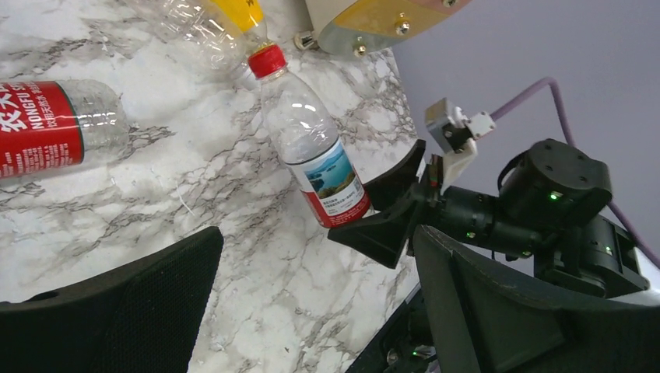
1. Distance from camera: which is greater, the red-labelled bottle at (47, 128) or the spot at (198, 28)?
The spot at (198, 28) is deeper.
2. How much farther from the camera is the spot at (414, 44) than the spot at (603, 178)?
0.486 meters, approximately.
3. What depth would a depth sensor at the camera report for the spot at (170, 252)?
Approximately 0.109 meters.
4. Please verify whether the lens is less than 0.18 meters from the spot at (542, 158). (yes/no)
no
5. In this picture, how far from the camera is the spot at (123, 207)?
0.305 meters or so.
6. Estimate how far from the lens the spot at (239, 110) is.
That's 0.418 meters.
7. Please give distance of the red-labelled bottle at (47, 128) from the spot at (198, 28).
Roughly 0.229 meters in a straight line.
